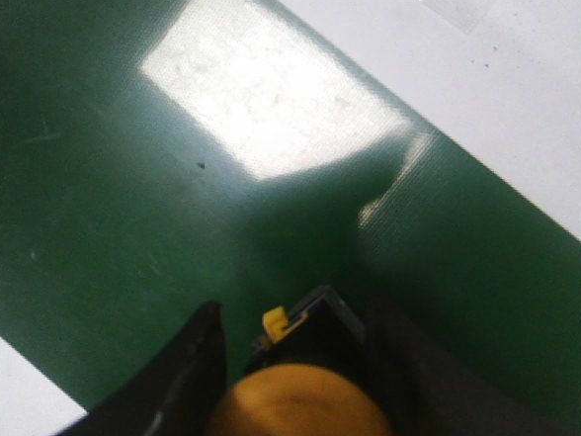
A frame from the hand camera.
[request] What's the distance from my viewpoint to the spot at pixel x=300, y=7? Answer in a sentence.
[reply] The camera sees the spot at pixel x=300, y=7 at a depth of 221 mm.
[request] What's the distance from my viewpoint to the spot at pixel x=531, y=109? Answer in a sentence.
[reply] The camera sees the spot at pixel x=531, y=109 at a depth of 224 mm.
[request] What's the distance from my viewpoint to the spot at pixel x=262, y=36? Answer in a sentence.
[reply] The camera sees the spot at pixel x=262, y=36 at a depth of 163 mm.
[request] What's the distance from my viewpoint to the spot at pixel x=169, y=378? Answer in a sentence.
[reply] The camera sees the spot at pixel x=169, y=378 at a depth of 81 mm.
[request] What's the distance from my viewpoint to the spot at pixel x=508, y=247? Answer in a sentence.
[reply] The camera sees the spot at pixel x=508, y=247 at a depth of 158 mm.
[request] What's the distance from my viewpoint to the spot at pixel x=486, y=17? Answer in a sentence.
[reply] The camera sees the spot at pixel x=486, y=17 at a depth of 223 mm.
